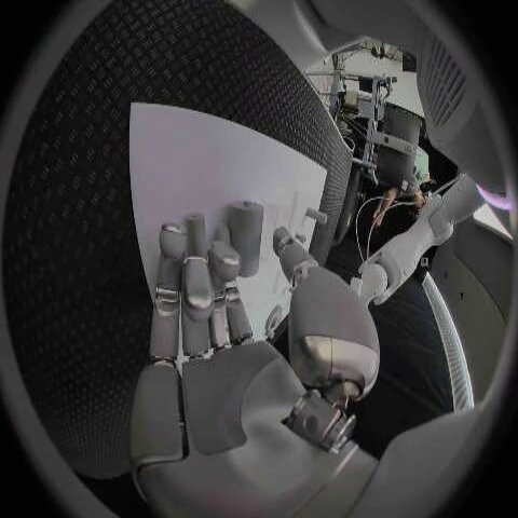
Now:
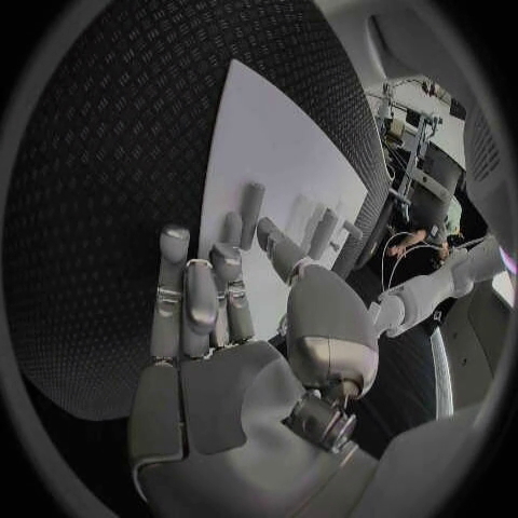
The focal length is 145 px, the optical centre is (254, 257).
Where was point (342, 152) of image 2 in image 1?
[287, 143]
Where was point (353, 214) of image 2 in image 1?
[315, 199]
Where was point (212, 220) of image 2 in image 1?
[154, 269]
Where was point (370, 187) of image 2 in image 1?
[330, 166]
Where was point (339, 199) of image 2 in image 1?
[295, 191]
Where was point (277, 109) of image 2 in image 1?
[194, 130]
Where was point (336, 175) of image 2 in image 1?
[284, 169]
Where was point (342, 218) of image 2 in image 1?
[303, 208]
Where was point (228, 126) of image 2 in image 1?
[143, 174]
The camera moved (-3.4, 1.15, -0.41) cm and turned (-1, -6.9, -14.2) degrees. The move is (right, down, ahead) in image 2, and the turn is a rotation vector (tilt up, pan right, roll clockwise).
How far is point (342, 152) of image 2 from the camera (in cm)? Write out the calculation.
Match in image 1: (287, 143)
Lens distortion: too large to triangulate
Depth: about 17.0 cm
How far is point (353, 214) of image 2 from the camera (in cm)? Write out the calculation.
Match in image 1: (315, 199)
Lens distortion: too large to triangulate
Depth: about 30.0 cm
